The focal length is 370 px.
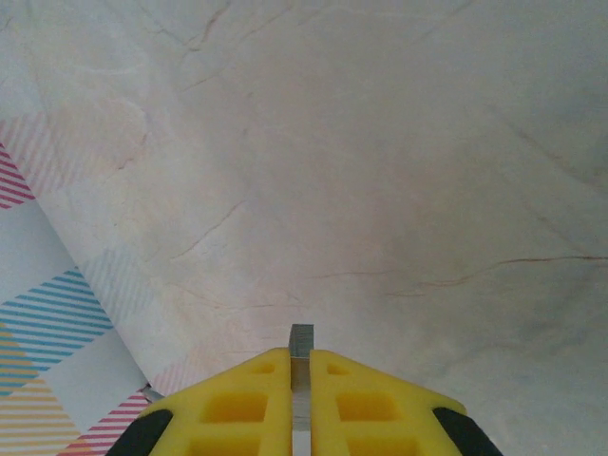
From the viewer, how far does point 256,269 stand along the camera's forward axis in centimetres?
14.8

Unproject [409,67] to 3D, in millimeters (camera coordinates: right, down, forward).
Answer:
(22, -32, 74)

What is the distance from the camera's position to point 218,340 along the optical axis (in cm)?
21.1

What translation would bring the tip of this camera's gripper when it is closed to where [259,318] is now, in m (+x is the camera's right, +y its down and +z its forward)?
(-0.018, 0.005, 0.073)

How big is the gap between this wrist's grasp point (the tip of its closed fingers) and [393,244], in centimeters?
3.9

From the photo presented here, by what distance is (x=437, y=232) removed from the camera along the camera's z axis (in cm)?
8.7

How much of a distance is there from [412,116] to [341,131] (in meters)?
0.019

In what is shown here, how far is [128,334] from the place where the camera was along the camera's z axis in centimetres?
36.9

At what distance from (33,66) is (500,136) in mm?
242

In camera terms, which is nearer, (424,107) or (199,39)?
(424,107)

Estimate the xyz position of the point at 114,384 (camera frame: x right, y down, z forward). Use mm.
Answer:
(-225, 190, 452)

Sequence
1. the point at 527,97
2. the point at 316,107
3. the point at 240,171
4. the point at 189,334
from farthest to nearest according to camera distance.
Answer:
the point at 189,334 → the point at 240,171 → the point at 316,107 → the point at 527,97

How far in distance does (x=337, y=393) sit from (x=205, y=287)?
0.435ft

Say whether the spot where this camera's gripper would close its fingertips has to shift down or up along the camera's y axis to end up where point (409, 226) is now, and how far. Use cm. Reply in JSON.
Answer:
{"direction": "up", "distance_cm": 3.6}

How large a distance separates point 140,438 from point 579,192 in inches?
3.25

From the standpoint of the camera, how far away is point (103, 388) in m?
0.444

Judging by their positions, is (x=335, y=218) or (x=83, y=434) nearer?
(x=335, y=218)

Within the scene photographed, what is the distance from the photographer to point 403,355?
11.4 cm

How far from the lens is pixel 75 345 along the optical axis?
0.428m

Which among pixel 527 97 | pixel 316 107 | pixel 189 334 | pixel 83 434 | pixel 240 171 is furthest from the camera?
pixel 83 434

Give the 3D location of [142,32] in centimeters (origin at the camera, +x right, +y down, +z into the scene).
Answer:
(-5.3, -6.7, 12.6)

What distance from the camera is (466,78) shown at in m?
0.068

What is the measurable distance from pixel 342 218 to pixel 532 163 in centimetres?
4.9

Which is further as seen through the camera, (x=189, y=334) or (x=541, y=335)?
(x=189, y=334)

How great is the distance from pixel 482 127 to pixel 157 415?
0.253 feet

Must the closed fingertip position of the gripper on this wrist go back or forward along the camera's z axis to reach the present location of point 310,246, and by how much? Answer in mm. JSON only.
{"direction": "forward", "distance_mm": 27}

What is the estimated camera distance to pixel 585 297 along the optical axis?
2.82 inches
